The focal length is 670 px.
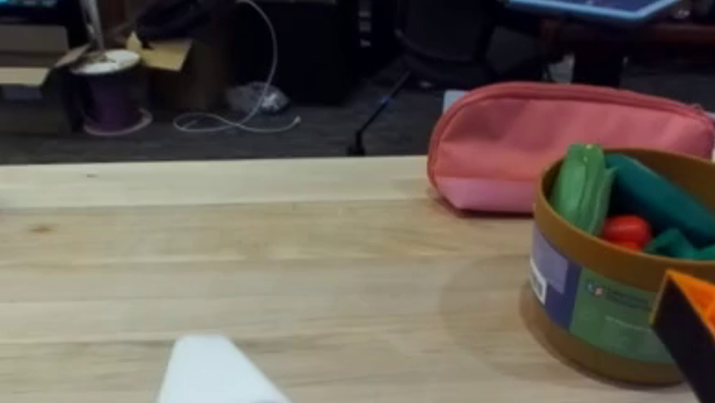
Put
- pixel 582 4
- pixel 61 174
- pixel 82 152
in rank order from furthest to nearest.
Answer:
pixel 82 152 > pixel 582 4 > pixel 61 174

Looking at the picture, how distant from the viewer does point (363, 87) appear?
11.006ft

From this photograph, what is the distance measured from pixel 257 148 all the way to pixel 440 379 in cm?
242.5

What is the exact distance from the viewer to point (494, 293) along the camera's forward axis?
0.479 metres

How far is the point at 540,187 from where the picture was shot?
0.416m

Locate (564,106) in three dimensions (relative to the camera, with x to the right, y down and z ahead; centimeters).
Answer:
(17.1, -7.8, 56.6)

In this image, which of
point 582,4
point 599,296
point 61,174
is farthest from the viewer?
point 582,4

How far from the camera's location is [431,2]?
2.226 m

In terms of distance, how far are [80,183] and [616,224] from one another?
46.7 cm

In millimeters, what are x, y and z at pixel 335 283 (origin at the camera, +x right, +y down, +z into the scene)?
(-16, 61, 491)

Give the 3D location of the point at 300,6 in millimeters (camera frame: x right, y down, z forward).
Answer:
(-252, -851, 3031)

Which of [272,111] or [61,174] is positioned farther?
[272,111]

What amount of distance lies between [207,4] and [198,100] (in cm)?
42.3

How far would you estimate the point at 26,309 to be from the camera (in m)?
0.463

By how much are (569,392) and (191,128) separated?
8.961ft

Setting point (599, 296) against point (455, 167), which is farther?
point (455, 167)

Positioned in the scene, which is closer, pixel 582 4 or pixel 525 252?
pixel 525 252

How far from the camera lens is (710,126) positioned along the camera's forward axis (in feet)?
1.828

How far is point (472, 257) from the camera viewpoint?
0.519 meters

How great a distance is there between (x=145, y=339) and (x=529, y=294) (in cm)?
26.7

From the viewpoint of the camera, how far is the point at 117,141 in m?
2.846

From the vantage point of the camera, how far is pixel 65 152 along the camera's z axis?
2.743 meters

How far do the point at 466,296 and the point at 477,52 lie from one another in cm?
181.2
